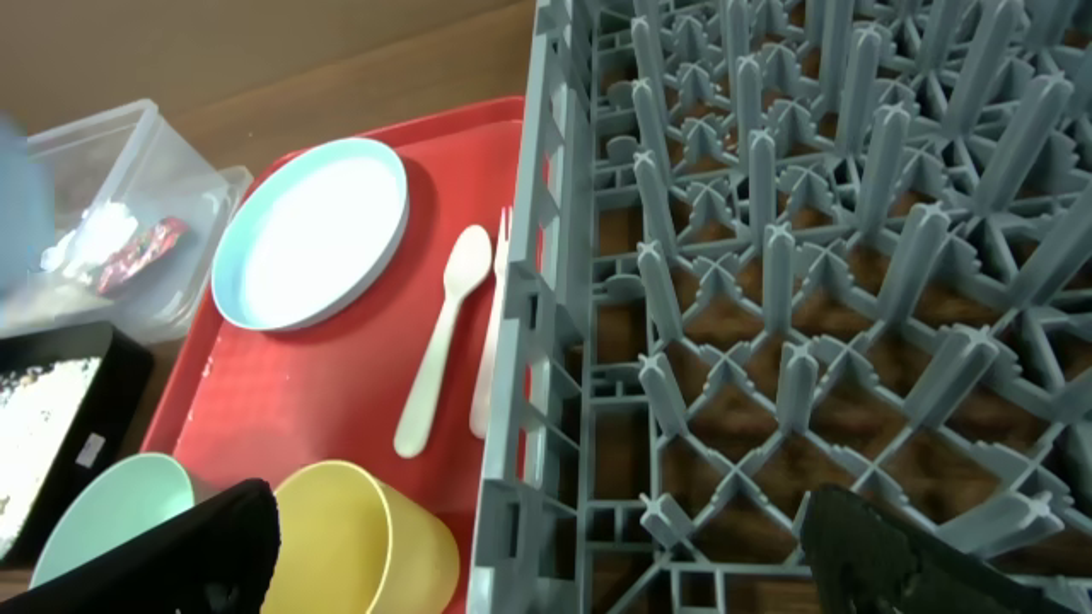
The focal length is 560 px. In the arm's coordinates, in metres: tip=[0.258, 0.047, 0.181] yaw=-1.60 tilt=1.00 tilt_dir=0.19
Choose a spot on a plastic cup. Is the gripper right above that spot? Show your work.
Plastic cup: at (369, 551)
Going straight down, the gripper lands at: (671, 585)
Offset right in the picture: about -0.151 m
Offset up in the picture: about 0.018 m
Picture right, in the arm's axes = (cos(yaw), sin(yaw)) = (cos(-1.60), sin(-1.60)) = (-0.029, -1.000)
Picture up, in the arm's axes = (-sin(yaw), cos(yaw)) = (1.000, -0.029)
Move = offset right * picture right + offset up * picture up = -0.151 * (-0.029, -1.000) + 0.018 * (1.000, -0.029) = (0.022, 0.150) m
Goal = tip + move = (0.258, 0.047) + (0.022, 0.150) = (0.280, 0.197) m
Length of the move = sqrt(0.022^2 + 0.150^2) = 0.152 m
Lined up (within 0.02 m)? 0.152 >= 0.02, so no
